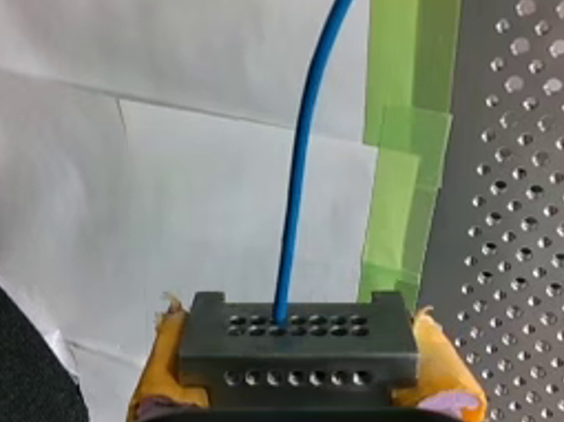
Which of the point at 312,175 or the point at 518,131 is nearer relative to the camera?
the point at 518,131

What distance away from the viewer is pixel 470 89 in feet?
1.252

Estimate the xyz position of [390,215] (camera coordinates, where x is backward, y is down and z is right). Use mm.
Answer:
(-427, 3, 70)

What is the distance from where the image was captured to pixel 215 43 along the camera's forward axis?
0.436m

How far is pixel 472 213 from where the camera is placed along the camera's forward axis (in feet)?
1.330

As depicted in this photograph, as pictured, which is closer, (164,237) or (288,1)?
(288,1)

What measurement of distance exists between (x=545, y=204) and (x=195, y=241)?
25.1 cm

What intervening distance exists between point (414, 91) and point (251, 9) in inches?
4.44

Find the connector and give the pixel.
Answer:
(297, 347)

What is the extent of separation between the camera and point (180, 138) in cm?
47.2

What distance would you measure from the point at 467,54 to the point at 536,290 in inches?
5.87

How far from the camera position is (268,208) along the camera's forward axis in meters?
0.466

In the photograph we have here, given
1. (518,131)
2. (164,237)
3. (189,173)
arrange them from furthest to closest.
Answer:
(164,237), (189,173), (518,131)

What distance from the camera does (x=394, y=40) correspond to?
389 millimetres

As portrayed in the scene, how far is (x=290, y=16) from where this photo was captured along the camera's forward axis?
0.408m

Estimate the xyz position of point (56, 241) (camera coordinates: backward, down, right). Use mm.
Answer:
(-570, 27, -193)

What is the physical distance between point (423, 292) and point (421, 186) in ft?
0.241

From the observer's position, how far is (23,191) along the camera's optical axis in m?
0.556
